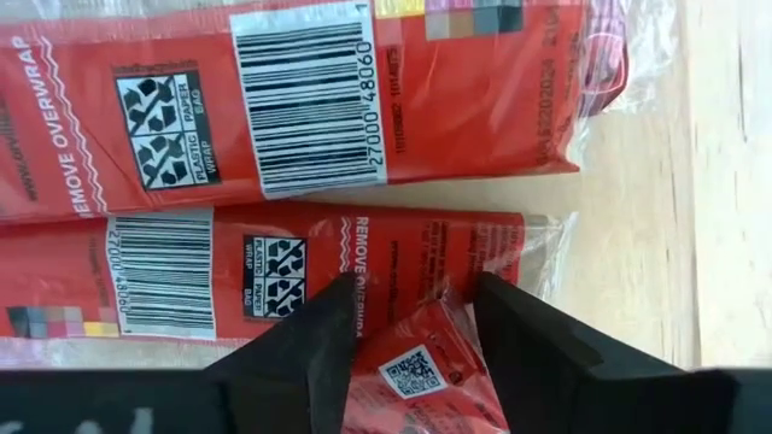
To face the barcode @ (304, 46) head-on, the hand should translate 26mm left and 61mm up.
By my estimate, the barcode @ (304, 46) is 77mm from the camera.
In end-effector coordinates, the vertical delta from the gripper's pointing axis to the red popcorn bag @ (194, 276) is 6mm up.
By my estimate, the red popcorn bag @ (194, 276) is 101mm from the camera.
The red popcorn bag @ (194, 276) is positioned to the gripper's left.
